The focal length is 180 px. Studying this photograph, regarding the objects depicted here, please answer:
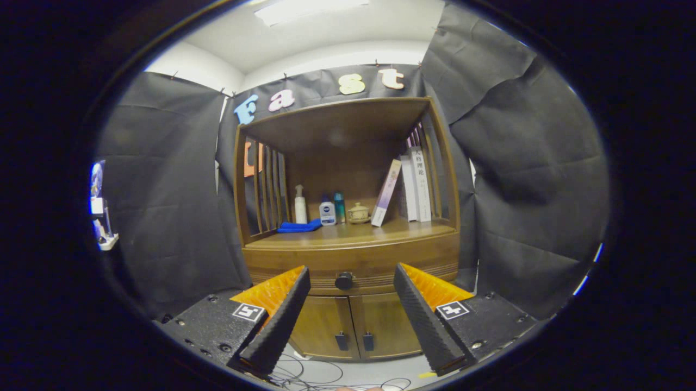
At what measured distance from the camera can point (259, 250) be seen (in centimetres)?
36.5

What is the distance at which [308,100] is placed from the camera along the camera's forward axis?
114.6 centimetres

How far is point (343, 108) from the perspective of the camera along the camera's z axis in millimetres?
409

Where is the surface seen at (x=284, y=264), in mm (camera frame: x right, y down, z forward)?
(-160, 177, 356)

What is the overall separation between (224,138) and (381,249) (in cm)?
136.7

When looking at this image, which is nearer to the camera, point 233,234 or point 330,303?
point 330,303

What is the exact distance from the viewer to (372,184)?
0.694 meters

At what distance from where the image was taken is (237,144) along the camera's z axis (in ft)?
1.299

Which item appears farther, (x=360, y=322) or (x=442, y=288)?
(x=360, y=322)

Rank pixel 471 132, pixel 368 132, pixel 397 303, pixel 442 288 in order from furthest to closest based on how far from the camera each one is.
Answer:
pixel 471 132 > pixel 368 132 > pixel 397 303 > pixel 442 288

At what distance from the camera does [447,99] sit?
2.805 ft

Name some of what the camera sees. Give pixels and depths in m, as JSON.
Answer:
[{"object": "closed brown wooden drawer", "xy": [353, 263], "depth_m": 0.347}]

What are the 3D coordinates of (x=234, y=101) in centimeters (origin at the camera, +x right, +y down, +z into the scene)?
(-118.7, -110.1, 115.9)

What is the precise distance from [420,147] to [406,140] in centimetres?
18.2

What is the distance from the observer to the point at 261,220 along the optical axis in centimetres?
49.5

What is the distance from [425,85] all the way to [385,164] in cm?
105.9

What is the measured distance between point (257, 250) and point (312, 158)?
0.489 metres

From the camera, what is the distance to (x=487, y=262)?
65.7 centimetres
